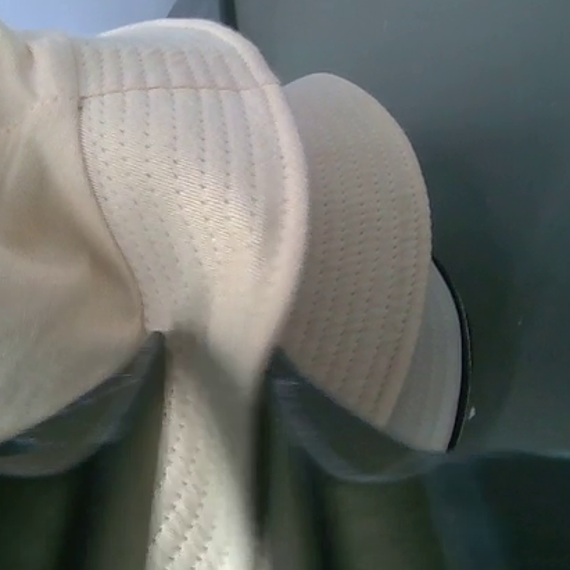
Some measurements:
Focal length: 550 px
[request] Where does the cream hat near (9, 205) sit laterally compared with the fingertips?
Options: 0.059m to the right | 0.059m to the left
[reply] 0.059m to the left
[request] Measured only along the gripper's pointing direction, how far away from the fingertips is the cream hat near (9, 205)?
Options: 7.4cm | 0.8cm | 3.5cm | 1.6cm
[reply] 3.5cm
